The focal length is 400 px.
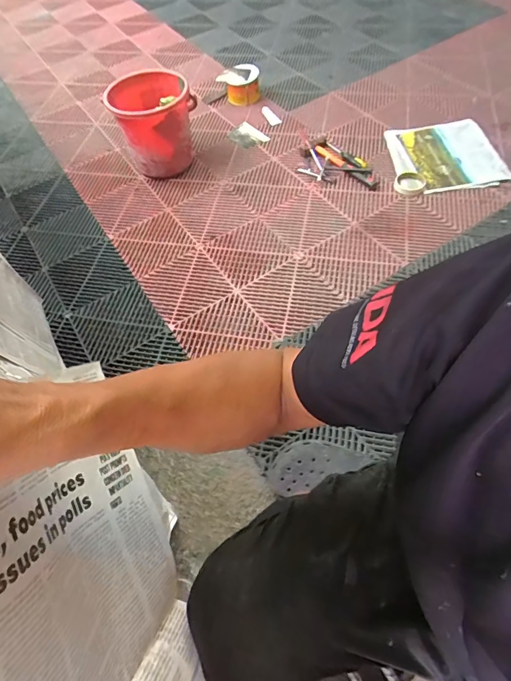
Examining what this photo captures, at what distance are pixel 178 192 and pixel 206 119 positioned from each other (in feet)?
1.462

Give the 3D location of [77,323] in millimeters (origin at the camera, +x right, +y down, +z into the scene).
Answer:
(-456, -42, 1016)

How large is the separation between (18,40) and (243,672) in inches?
114.50

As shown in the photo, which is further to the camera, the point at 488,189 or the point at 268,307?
the point at 488,189

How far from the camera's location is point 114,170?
1.344 meters

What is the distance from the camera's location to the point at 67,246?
1.172m

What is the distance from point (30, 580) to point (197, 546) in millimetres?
540

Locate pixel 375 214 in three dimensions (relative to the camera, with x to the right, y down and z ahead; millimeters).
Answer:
(348, -366, 1156)

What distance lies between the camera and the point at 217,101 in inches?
62.58

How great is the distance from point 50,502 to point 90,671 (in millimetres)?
125

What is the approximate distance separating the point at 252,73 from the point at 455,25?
45.96 inches

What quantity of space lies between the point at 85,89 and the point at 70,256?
1.009 metres

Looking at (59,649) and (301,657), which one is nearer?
(59,649)

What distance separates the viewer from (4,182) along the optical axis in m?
1.372

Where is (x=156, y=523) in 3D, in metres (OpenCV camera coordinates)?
(-0.105, 0.193, 0.418)

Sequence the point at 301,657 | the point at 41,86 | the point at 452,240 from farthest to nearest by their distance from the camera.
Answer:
the point at 41,86 > the point at 452,240 > the point at 301,657

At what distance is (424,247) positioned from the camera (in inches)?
43.08

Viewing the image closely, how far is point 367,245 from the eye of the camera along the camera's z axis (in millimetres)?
1106

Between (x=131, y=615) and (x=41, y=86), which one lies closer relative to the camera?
(x=131, y=615)

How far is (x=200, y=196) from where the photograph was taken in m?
1.245

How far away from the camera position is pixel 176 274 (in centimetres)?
108.2

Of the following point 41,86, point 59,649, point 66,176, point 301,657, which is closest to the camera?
point 59,649

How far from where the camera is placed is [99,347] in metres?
0.982
